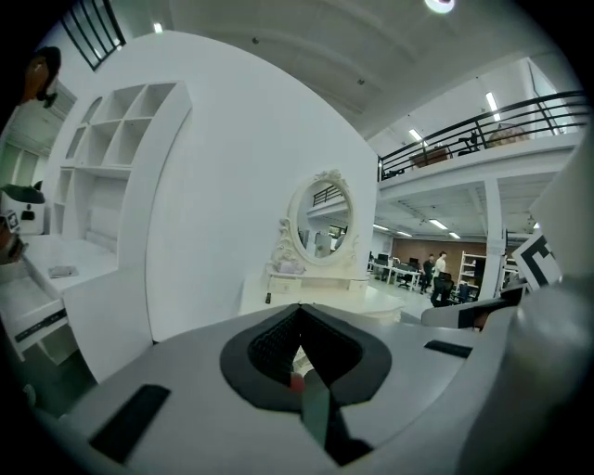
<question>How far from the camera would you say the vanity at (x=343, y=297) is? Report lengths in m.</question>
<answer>Maybe 0.765 metres.</answer>
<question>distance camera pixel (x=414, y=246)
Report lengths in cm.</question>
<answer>583.7 centimetres.</answer>
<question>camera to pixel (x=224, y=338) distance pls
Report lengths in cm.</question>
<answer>Maybe 6.0 centimetres.</answer>
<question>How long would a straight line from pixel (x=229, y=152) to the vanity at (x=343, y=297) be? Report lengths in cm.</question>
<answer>Roughly 115.2 centimetres in a straight line.</answer>
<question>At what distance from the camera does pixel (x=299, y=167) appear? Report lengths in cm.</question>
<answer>Approximately 93.4 centimetres.</answer>
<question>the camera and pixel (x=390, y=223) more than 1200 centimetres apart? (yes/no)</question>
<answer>no</answer>
